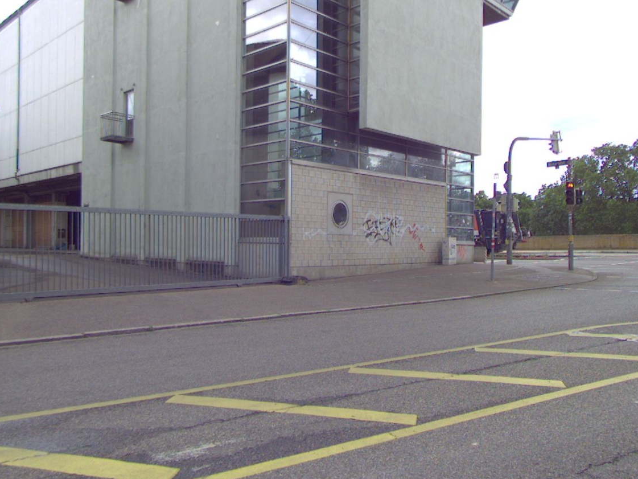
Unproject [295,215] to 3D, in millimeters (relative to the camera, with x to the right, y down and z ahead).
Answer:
(-762, -739, 17869)

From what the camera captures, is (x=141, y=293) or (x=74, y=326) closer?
(x=74, y=326)

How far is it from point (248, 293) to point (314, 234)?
18.3ft

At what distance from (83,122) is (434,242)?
17.5m

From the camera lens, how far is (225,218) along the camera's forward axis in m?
19.2

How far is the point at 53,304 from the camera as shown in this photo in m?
10.7

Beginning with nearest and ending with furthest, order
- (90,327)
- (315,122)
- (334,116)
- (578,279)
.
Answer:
1. (90,327)
2. (578,279)
3. (315,122)
4. (334,116)

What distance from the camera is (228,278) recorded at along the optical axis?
1565cm

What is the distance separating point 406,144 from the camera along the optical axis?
22557mm

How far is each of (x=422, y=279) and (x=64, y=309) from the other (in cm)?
1034

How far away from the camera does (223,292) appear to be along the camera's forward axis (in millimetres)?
13291

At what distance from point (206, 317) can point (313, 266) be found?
8.62 m

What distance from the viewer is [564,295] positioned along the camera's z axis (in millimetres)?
12981

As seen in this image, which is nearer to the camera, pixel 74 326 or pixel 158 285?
pixel 74 326

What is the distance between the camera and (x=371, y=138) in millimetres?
20686

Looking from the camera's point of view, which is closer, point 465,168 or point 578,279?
point 578,279

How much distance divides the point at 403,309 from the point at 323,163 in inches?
346

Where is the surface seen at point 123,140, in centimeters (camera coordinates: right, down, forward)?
(-865, -420, 2429)

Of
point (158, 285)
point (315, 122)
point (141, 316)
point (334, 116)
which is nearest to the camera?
point (141, 316)

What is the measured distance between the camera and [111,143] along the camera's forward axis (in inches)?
986

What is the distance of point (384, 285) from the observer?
50.6 ft

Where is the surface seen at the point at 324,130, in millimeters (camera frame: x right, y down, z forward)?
(170, -3769, 20108)

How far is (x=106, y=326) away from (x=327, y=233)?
427 inches
